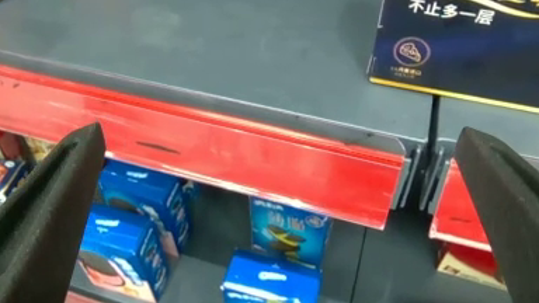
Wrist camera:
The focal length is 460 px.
Which one is less deep in the scene, the red strip near 223,132 or the spot at pixel 519,258? Use a full sentence.
=> Depth-wise, of the red strip near 223,132 and the spot at pixel 519,258, the nearer is the spot at pixel 519,258.
Which one is less deep in the scene, the spot at pixel 88,138 or the spot at pixel 93,34? Use a full sentence.
=> Depth-wise, of the spot at pixel 88,138 and the spot at pixel 93,34, the nearer is the spot at pixel 88,138.
Which one is less deep in the scene, the spot at pixel 531,233 or the spot at pixel 244,59? Use a full sentence.
=> Depth-wise, of the spot at pixel 531,233 and the spot at pixel 244,59, the nearer is the spot at pixel 531,233.
